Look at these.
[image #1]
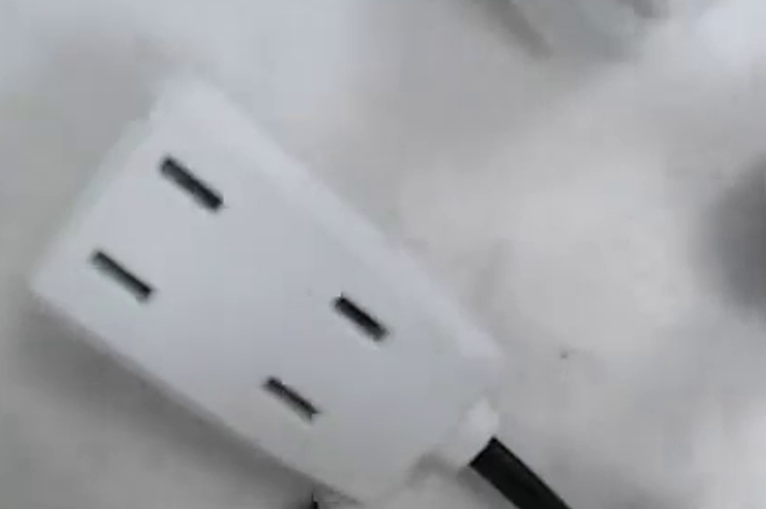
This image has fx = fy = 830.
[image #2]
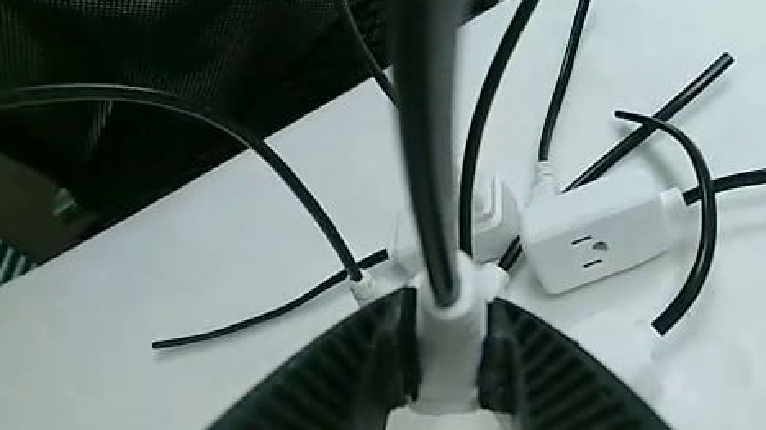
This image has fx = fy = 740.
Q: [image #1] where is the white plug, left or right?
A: Left
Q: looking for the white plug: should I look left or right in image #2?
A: Right
